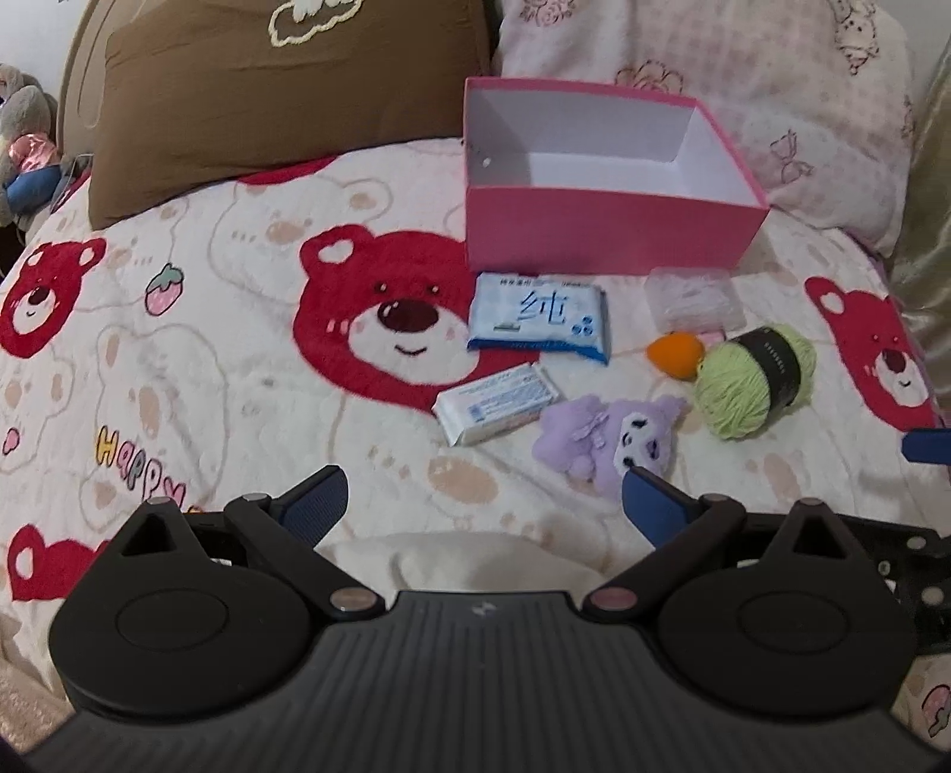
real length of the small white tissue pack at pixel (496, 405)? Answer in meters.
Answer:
0.095
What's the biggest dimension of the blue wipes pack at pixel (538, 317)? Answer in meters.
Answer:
0.122
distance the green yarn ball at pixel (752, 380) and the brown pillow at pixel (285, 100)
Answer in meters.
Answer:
0.590
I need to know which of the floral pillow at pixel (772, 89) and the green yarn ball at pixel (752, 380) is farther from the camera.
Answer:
floral pillow
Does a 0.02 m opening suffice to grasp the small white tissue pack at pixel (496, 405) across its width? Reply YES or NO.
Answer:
NO
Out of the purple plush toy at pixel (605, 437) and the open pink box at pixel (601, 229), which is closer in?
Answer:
purple plush toy
